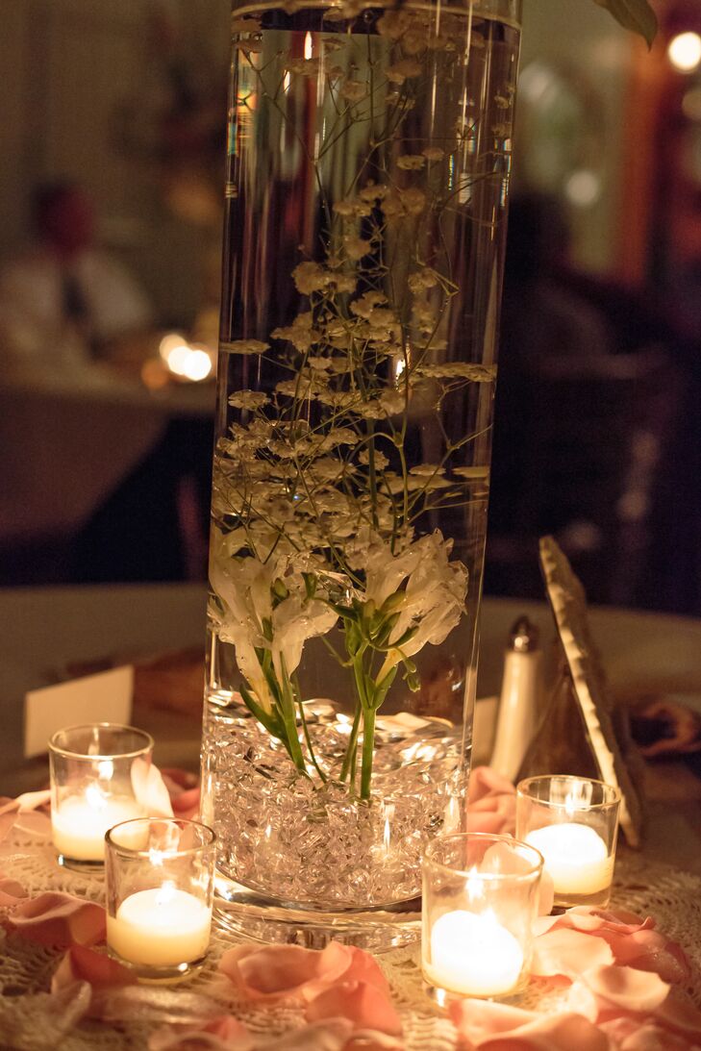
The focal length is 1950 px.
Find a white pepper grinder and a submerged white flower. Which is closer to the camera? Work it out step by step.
White pepper grinder: at (517, 699), depth ≈ 101.7 cm
Submerged white flower: at (263, 610), depth ≈ 82.0 cm
Comparison: 82.0 < 101.7
Answer: submerged white flower
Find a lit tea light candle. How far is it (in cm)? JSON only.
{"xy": [160, 927], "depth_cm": 79.5}
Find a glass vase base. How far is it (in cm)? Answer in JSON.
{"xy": [312, 923], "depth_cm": 84.0}
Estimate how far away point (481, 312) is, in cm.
84.9
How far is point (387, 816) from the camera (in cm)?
83.9
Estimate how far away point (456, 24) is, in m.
0.816
